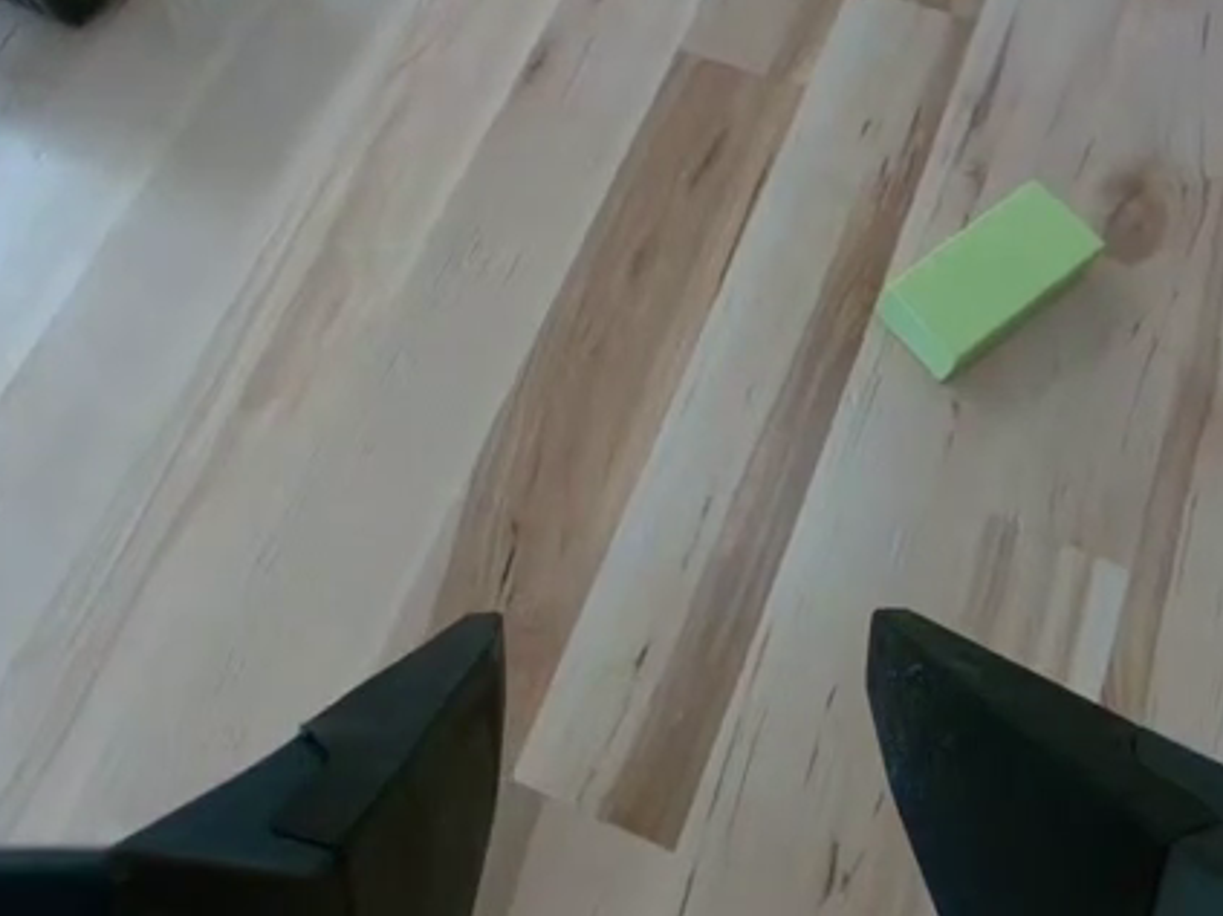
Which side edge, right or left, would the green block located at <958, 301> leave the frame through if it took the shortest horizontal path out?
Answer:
right
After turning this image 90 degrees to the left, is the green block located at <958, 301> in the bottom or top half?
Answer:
top
